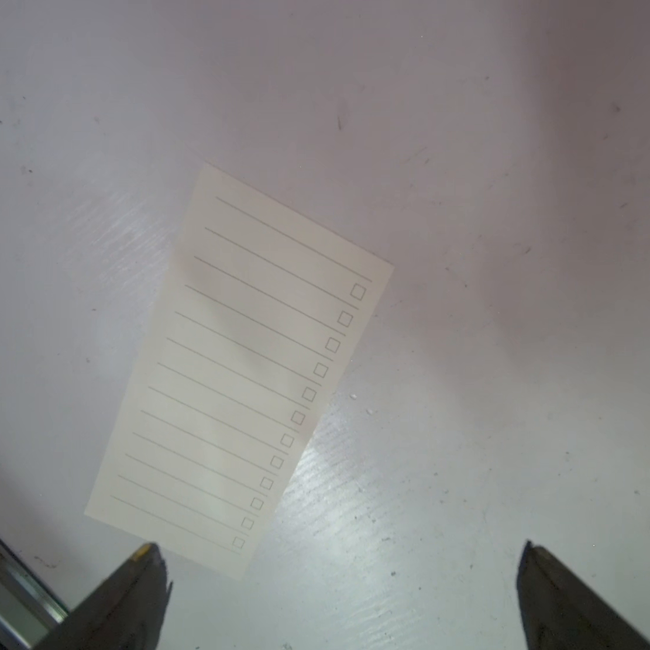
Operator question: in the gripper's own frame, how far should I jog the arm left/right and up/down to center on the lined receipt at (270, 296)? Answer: Left 2.3 centimetres, up 4.1 centimetres.
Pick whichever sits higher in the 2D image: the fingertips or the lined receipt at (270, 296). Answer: The lined receipt at (270, 296).
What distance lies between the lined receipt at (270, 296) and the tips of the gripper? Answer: Around 8.2 centimetres.
